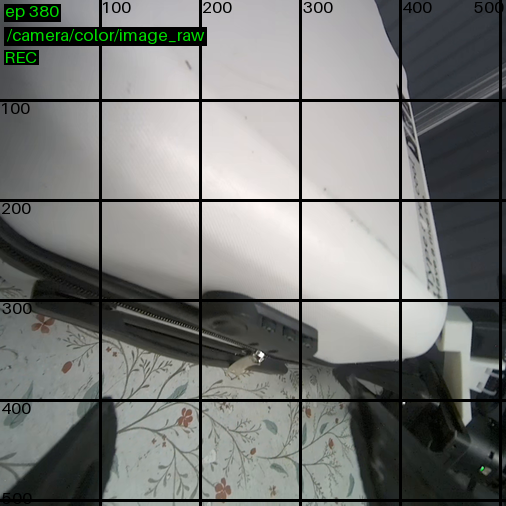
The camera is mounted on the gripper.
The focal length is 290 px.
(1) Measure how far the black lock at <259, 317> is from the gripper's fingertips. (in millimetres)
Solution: 56
